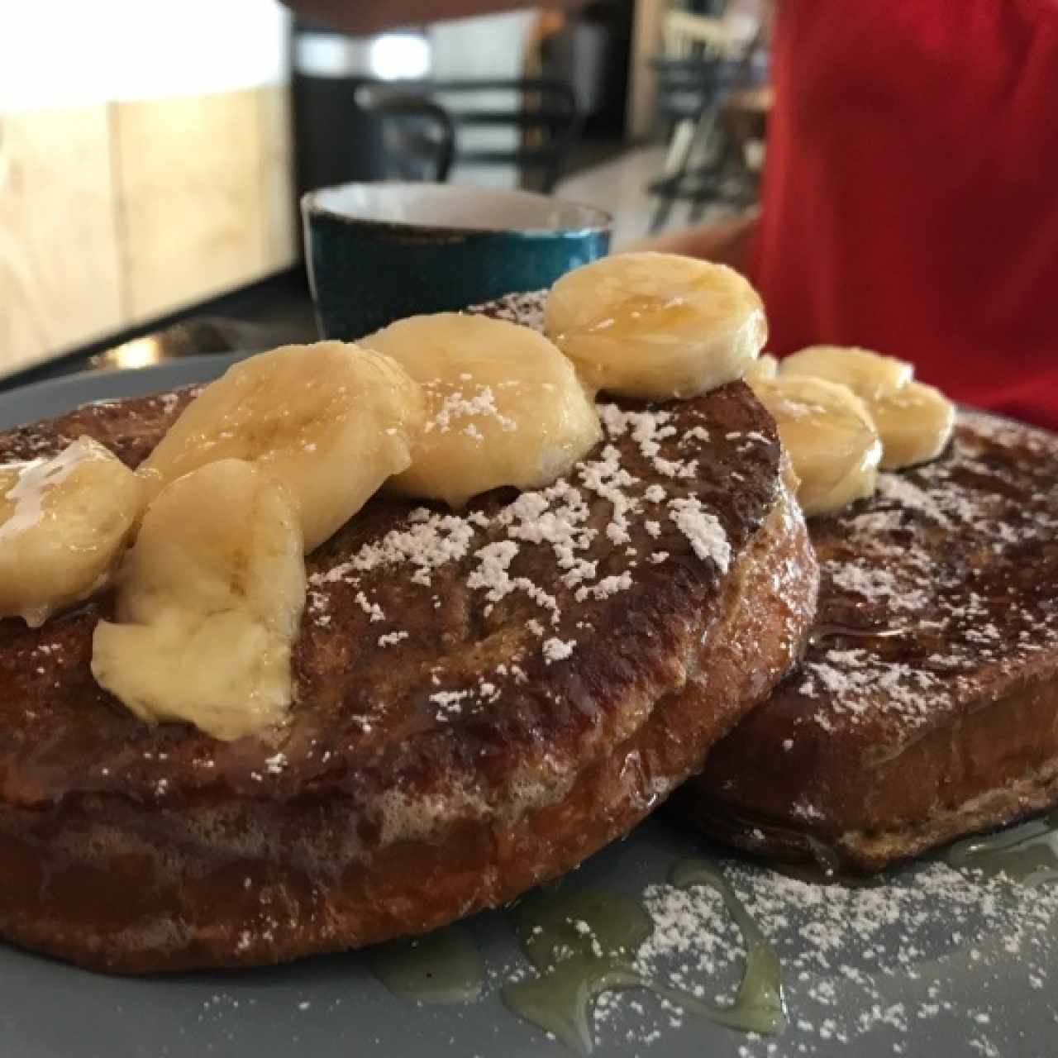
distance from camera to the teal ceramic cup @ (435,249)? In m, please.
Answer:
0.514 m
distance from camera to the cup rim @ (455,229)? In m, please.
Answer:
0.515 m
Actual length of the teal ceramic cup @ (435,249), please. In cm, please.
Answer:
9.2 cm
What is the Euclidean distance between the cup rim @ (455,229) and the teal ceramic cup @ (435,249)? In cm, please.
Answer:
0.9 cm
